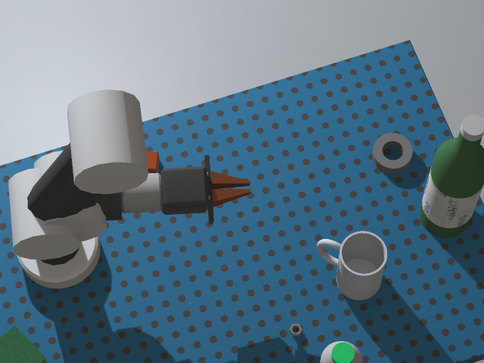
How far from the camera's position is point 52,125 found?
284.8cm

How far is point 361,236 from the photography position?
1.773 meters

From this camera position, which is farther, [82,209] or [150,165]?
[150,165]

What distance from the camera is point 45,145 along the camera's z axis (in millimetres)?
2828

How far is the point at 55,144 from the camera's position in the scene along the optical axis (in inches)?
111.36

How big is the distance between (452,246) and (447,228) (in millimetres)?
41

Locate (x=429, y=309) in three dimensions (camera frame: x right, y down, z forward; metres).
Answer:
(0.271, 0.186, 1.825)

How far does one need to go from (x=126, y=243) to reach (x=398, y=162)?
1.394 ft

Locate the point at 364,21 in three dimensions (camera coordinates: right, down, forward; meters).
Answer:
(0.287, -0.373, 2.939)

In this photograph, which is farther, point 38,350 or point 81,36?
point 81,36

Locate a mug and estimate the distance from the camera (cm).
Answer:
(359, 259), 185.4 cm

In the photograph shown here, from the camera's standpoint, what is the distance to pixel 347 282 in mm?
1783

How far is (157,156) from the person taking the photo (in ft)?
6.241

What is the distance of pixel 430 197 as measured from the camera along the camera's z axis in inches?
70.21

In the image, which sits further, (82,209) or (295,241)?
(295,241)

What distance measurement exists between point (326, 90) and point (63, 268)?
496 mm

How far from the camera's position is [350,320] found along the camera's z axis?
1.822 m

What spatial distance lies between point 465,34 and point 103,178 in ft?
5.157

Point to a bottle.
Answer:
(454,181)
